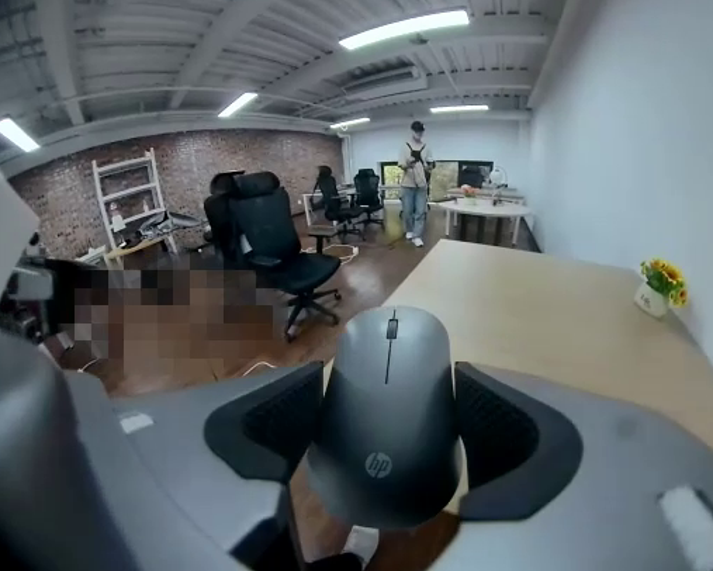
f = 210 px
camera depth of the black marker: Not in this picture
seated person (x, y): Not found
dark grey computer mouse position in the image: (384,419)
person (x, y): (415,180)
